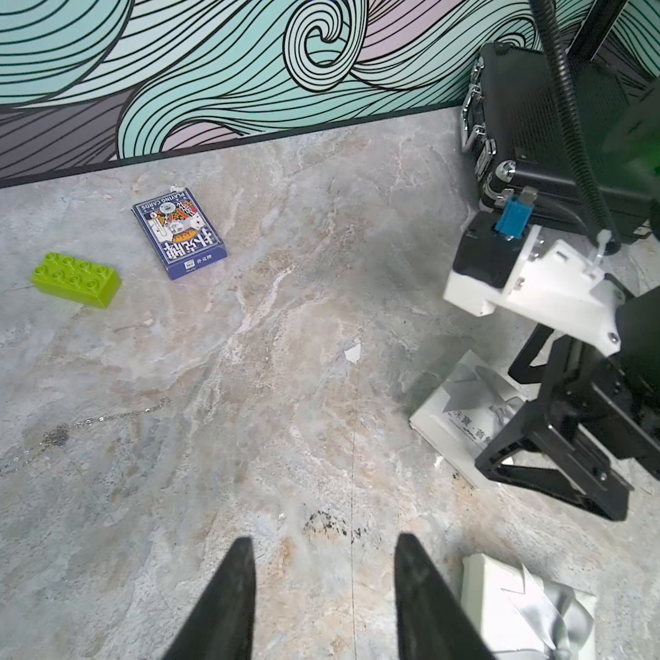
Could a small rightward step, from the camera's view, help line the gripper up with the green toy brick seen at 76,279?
No
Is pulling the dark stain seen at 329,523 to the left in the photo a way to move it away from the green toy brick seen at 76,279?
No
